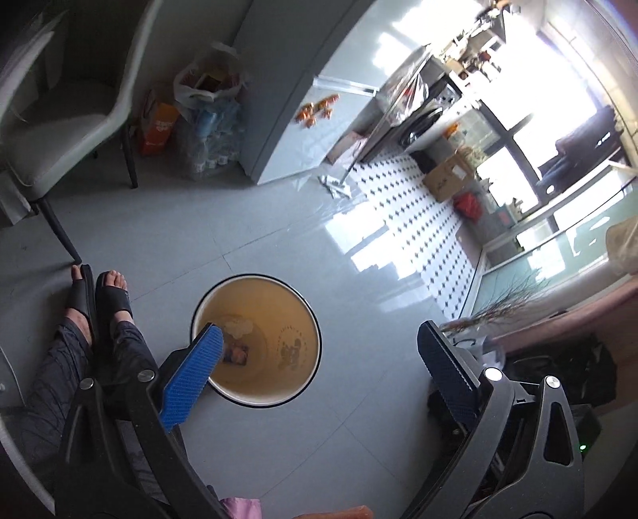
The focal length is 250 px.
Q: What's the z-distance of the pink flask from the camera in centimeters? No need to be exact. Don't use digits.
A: not in this picture
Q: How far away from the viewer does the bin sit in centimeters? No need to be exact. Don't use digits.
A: fifty-nine centimetres
